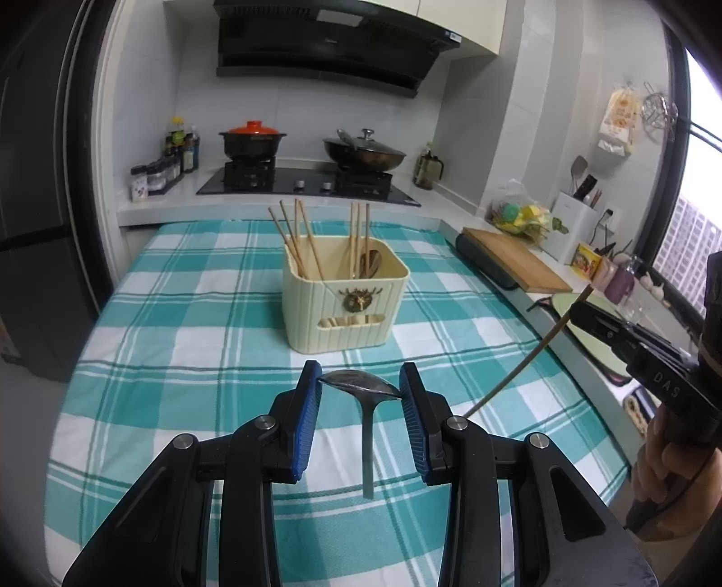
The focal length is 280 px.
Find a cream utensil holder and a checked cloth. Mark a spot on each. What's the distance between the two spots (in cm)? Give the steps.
Cream utensil holder: pixel (319, 320), depth ≈ 35.8 cm
Checked cloth: pixel (189, 349), depth ≈ 34.3 cm
Gap across the image ≈ 19.7 cm
Depth gap = 35.8 − 34.3 = 1.5 cm
Total distance = √(gap across the image² + depth gap²) = √(19.7² + 1.5²) = 19.8 cm
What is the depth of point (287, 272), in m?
0.35
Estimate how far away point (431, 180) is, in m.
1.23
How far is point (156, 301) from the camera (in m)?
0.40
